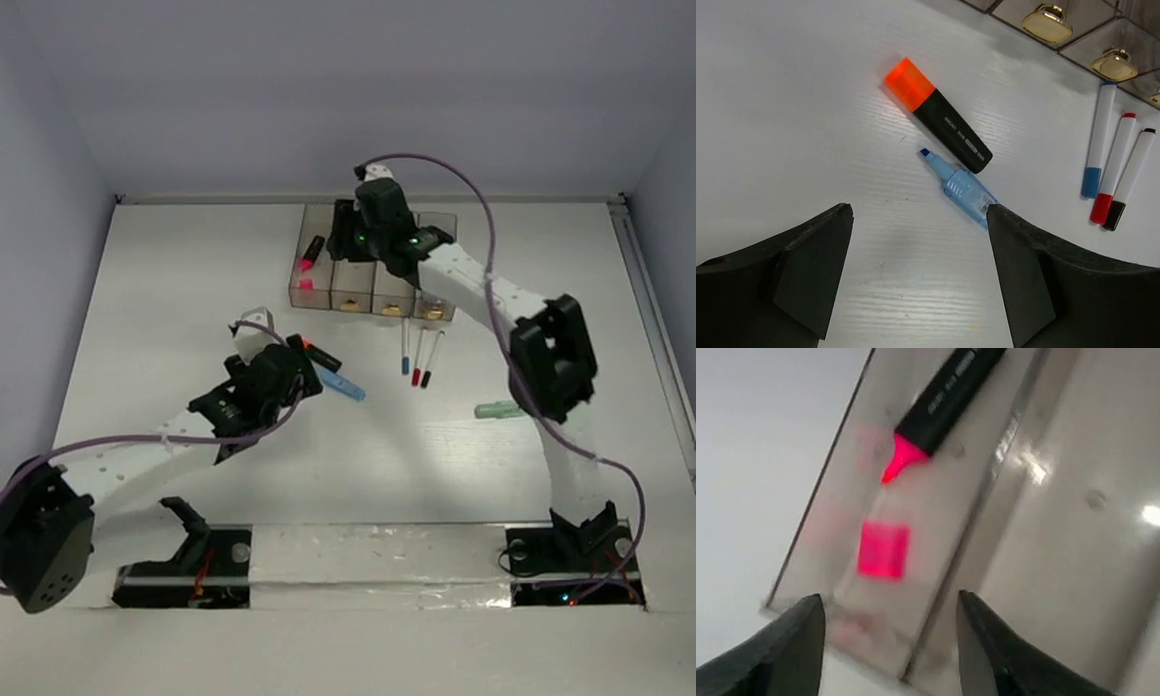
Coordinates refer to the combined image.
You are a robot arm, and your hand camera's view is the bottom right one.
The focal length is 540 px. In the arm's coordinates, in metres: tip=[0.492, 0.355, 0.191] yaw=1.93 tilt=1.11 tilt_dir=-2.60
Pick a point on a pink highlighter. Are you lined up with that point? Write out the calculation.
Pink highlighter: at (947, 392)
Where the gripper would land if lowered vertically: (994, 623)
Gap right in the image ≈ -0.014 m
Gap up in the image ≈ 0.122 m
Image right, in the arm's axes = (cos(yaw), sin(yaw)) = (cos(1.93), sin(1.93)) = (-0.352, 0.936)
Image up, in the arm's axes = (-sin(yaw), cos(yaw)) = (-0.936, -0.352)
Move = gap right × image right + gap up × image up = -0.014 × (-0.352, 0.936) + 0.122 × (-0.936, -0.352) = (-0.109, -0.056) m
New position = tip + move = (0.492, 0.355) + (-0.109, -0.056) = (0.383, 0.299) m
Distance to move = √((-0.109)² + (-0.056)²) = 0.123 m
Lined up (within 0.02 m)? 0.123 ≥ 0.02, so no
